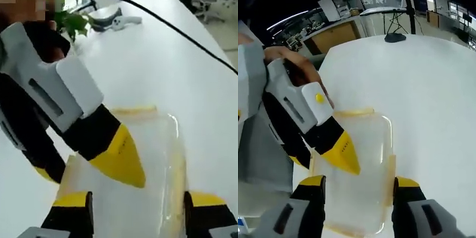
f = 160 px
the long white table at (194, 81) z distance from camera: 27.2 centimeters
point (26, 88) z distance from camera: 7.8 centimeters
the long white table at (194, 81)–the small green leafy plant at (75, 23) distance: 47.5 centimeters
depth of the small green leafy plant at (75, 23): 49.8 centimeters
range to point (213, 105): 22.3 centimeters
